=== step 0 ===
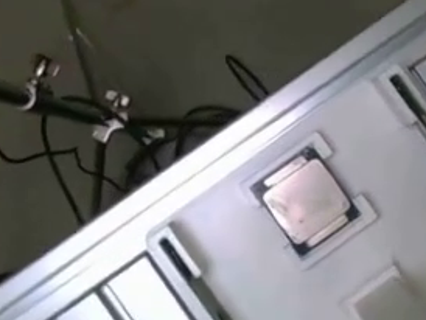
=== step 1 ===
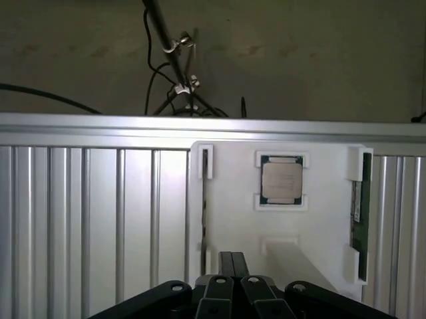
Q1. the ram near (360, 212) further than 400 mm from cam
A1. no

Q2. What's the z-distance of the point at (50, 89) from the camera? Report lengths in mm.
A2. 1118

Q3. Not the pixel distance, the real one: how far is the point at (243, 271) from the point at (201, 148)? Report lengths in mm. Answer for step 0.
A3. 82

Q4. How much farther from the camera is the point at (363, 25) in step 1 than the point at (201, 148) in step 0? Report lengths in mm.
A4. 767

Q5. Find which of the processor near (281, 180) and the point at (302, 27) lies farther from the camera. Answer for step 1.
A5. point at (302, 27)

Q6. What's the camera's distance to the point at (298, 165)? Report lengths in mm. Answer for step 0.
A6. 366

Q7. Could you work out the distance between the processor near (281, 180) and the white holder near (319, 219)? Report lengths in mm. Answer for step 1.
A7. 66

